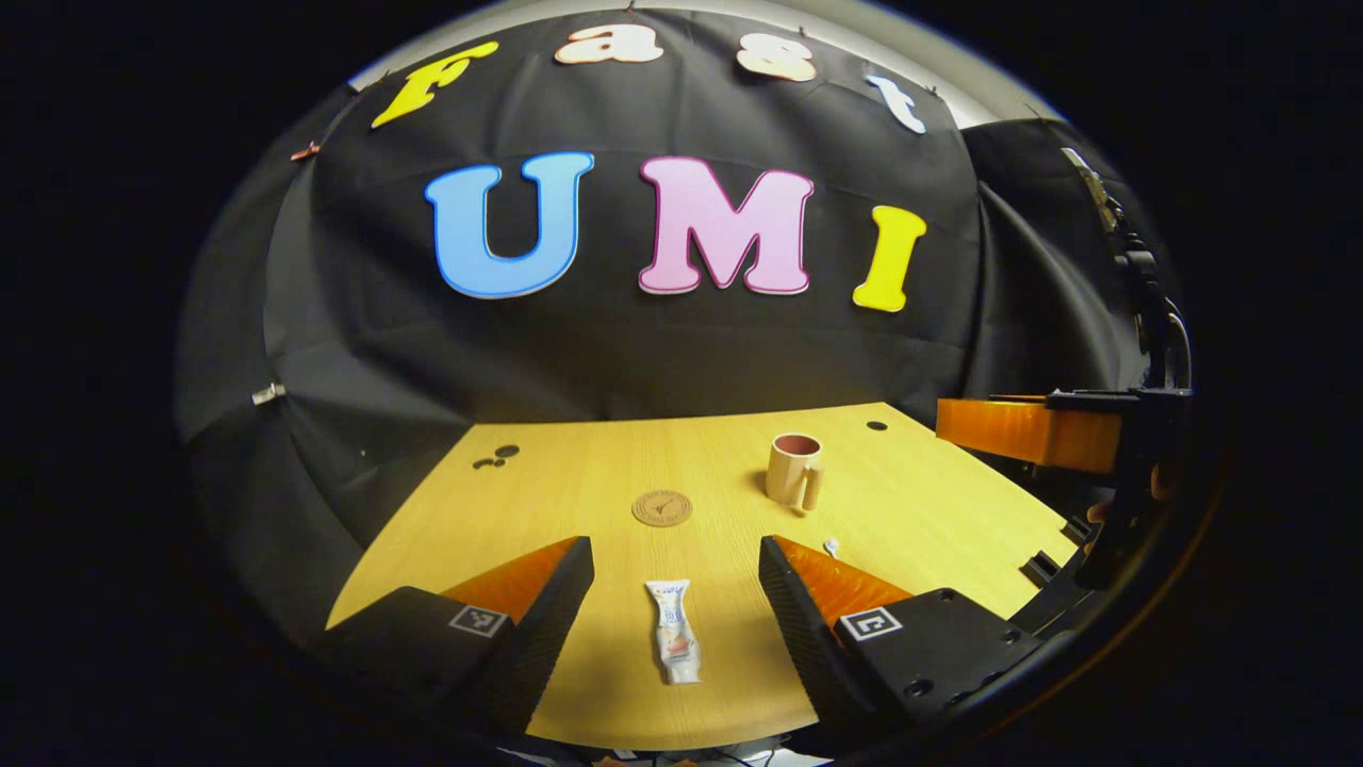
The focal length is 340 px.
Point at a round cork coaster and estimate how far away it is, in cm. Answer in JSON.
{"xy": [661, 507], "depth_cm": 49.9}
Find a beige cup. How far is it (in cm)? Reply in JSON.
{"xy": [793, 471], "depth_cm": 48.6}
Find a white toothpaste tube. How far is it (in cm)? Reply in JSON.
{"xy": [673, 645], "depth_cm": 24.9}
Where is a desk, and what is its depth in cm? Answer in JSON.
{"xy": [554, 501], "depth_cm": 49.7}
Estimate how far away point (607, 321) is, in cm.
67.1
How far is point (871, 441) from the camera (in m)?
0.689
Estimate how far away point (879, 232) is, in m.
0.623
